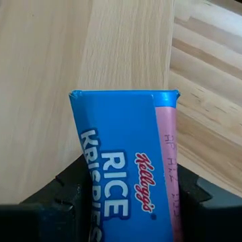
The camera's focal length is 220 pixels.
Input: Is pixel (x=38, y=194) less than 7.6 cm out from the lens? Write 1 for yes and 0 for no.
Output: 1
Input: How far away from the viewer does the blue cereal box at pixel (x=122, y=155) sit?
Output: 7.0 cm
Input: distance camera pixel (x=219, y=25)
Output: 40.6 cm
